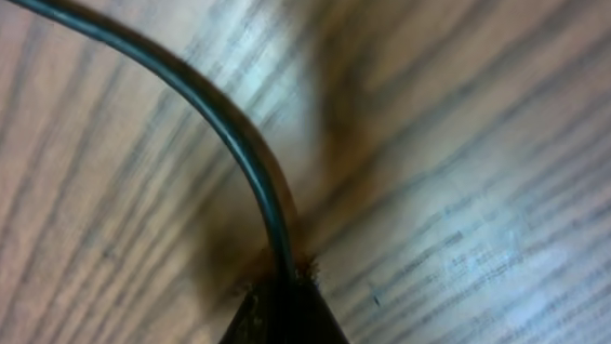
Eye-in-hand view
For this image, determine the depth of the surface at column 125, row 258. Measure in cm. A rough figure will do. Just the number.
10

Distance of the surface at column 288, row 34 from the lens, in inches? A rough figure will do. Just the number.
3

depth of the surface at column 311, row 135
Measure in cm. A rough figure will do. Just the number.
8

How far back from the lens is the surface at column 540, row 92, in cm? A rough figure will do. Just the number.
7

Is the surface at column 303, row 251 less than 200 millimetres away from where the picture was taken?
Yes.

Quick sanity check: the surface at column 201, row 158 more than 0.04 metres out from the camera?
Yes.

